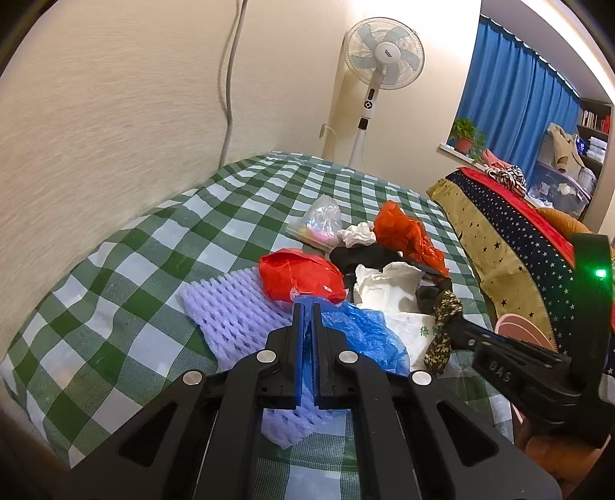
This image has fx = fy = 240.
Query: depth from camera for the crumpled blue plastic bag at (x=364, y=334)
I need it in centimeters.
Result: about 14 centimeters
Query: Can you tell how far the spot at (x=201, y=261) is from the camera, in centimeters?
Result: about 21 centimeters
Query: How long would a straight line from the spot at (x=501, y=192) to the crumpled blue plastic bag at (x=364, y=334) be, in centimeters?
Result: about 82 centimeters
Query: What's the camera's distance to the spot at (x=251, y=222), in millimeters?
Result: about 283 millimeters
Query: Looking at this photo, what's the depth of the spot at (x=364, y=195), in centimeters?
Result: about 49 centimeters
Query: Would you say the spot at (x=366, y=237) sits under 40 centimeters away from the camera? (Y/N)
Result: Y
